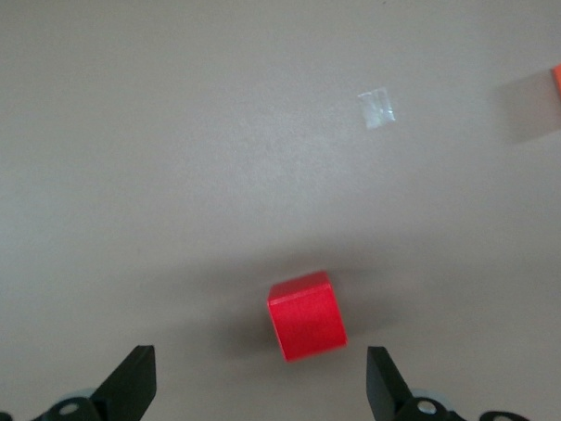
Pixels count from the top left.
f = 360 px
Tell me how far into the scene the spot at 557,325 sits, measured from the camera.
30.0 cm
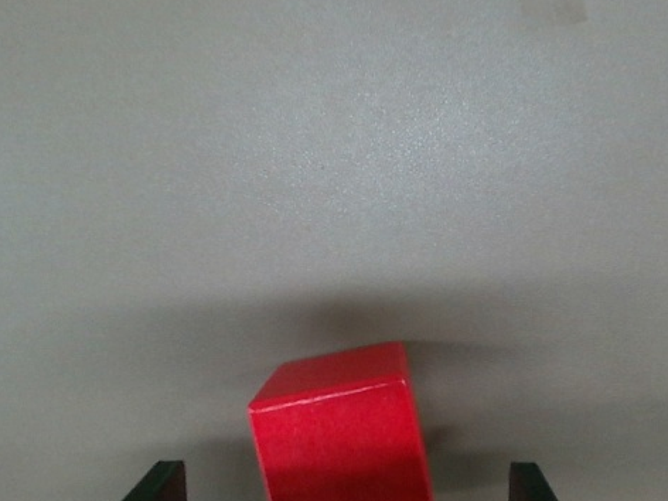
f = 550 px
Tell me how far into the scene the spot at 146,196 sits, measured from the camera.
21.1 cm
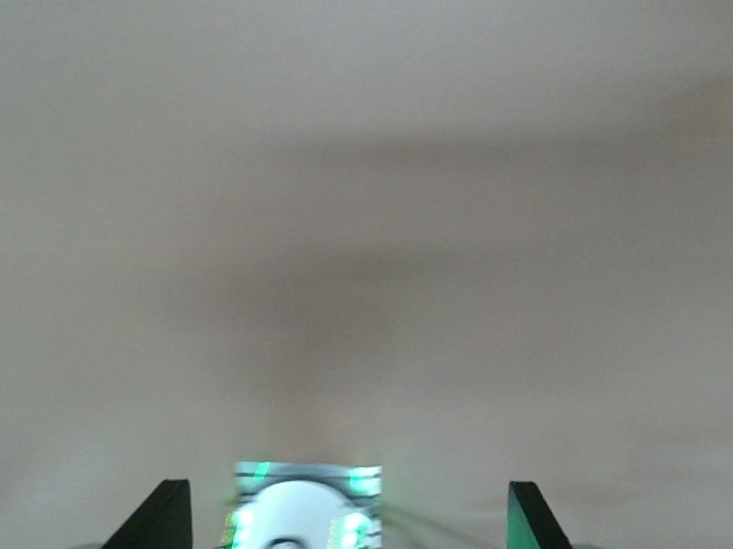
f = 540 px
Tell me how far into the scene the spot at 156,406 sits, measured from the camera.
70.6 cm
